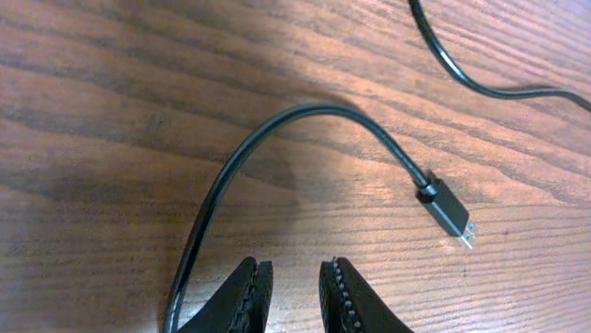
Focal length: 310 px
1. how far apart pixel (225, 20) and the desk @ (108, 83)
As the crow flies, pixel (225, 20) to the desk @ (108, 83) is 4.7 centimeters.
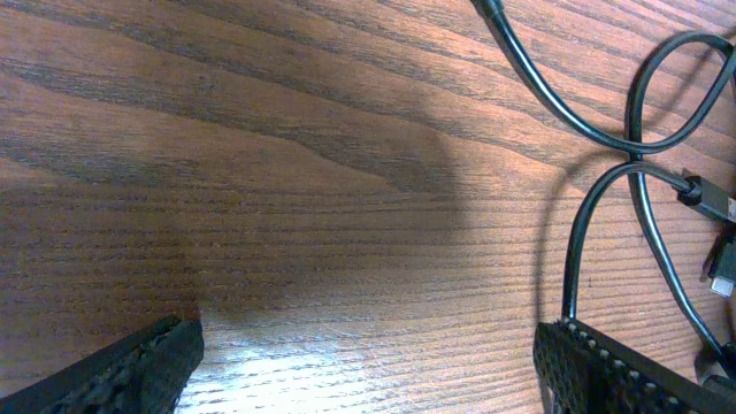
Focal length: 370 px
2. how far apart the tabletop @ (288, 173) and pixel (503, 367)
As the crow flies, the tabletop @ (288, 173) to pixel (503, 367) is 10.7 centimeters.
